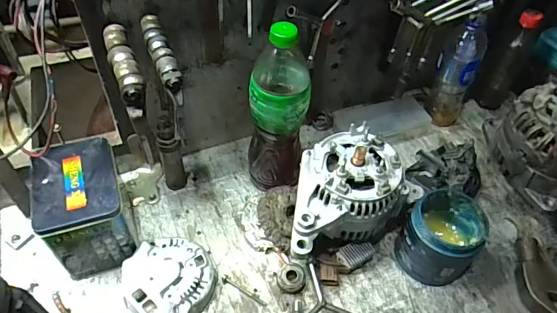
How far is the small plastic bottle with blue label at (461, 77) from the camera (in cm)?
69.8
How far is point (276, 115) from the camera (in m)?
0.52
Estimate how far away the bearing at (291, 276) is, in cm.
54.0
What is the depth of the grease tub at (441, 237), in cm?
54.7
